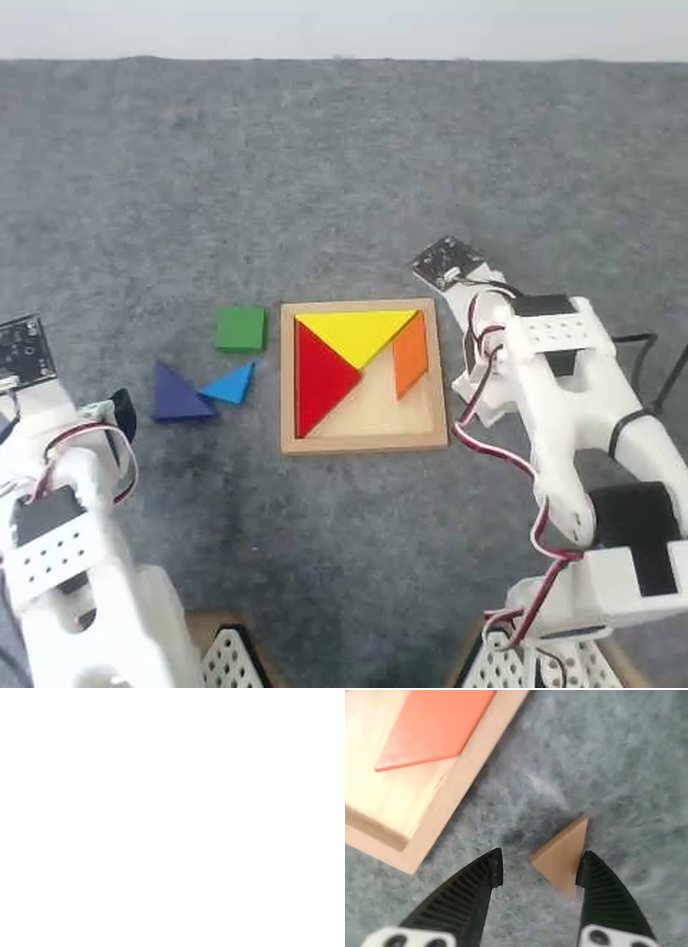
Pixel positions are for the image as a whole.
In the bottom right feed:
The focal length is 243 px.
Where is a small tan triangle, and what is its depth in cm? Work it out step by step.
Position in the image: (562, 853)
Opposite edges: (539, 849), (581, 856)
Size in the image = √((581 - 539)² + (856 - 849)²) = 43 px
Physical size ≈ 2.1 cm
Distance = focal length · physical size / size in the image = 243 · 2.1 / 43 = 11.9 cm
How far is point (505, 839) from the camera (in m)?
0.124
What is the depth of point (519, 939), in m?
0.149
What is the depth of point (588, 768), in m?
0.112
